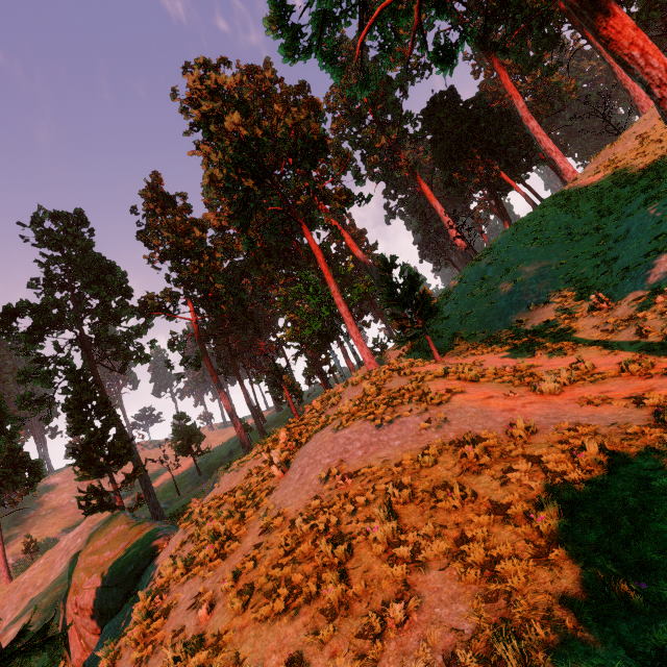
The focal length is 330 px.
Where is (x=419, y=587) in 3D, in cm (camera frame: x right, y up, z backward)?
(112, -331, -435)

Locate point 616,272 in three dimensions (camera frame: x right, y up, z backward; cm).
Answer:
(1245, 268, -1468)

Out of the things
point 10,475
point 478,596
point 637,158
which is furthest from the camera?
point 10,475

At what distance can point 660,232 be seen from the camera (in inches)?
534

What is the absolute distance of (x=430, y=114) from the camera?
4406 cm

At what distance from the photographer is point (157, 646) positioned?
6.55 m

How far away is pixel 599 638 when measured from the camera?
2.99 metres

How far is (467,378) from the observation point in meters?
10.0

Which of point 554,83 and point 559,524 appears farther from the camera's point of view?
point 554,83

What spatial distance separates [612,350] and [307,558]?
1119 centimetres

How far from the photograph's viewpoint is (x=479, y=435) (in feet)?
22.6

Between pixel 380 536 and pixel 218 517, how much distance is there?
645 cm

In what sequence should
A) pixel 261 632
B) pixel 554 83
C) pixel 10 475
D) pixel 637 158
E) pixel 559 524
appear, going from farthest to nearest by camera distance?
1. pixel 554 83
2. pixel 10 475
3. pixel 637 158
4. pixel 261 632
5. pixel 559 524

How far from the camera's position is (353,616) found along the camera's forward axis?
14.3 ft

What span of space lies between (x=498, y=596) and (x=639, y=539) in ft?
5.45

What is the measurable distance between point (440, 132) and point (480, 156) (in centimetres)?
786

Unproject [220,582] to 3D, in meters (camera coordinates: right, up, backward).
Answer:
(-2.19, -4.82, -6.46)

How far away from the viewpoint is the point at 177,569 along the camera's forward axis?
8422 millimetres

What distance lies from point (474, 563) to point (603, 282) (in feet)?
51.0

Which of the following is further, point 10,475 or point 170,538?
point 10,475

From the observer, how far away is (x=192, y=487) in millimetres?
42344

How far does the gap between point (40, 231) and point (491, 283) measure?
4541 centimetres

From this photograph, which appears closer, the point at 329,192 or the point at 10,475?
the point at 329,192
